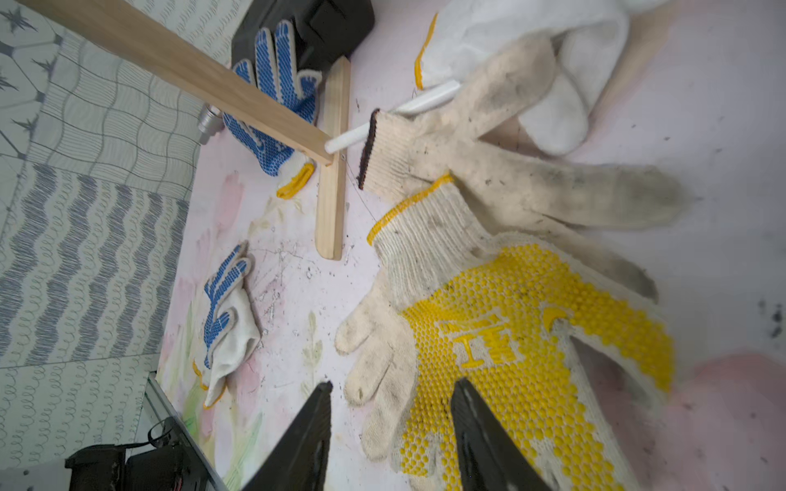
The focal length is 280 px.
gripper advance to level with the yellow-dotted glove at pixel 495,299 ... 5.5 centimeters
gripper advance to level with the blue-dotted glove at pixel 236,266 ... 27.8 centimeters
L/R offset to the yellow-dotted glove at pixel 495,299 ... right 5.5 centimeters
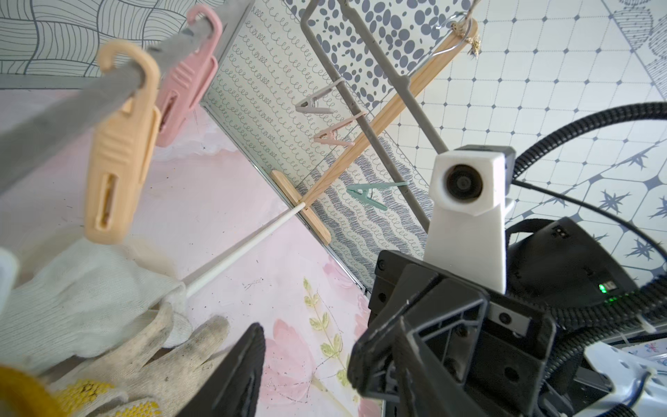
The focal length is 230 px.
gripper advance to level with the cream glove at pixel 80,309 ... 8.4 centimeters
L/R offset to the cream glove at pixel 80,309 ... left 22.3 centimeters
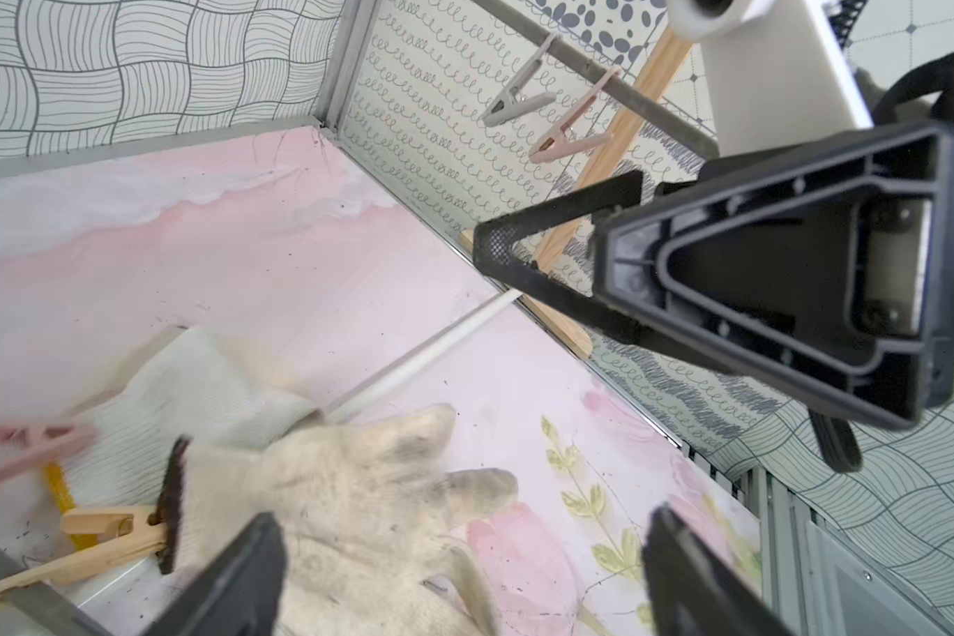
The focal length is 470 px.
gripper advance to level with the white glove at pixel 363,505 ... 12.5 centimeters
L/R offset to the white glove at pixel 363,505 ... left 5.8 centimeters
